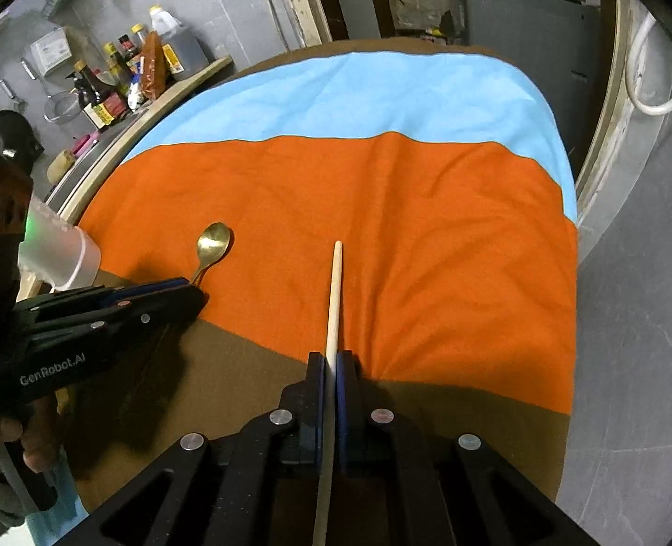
The z-distance from the camera to the spoon at <214, 245> is 16 cm.
Of the wooden chopstick at <335, 296> and the spot at <484, 446>, the shallower in depth is the spot at <484, 446>.
The spot at <262, 255> appears at a camera distance of 16 cm.
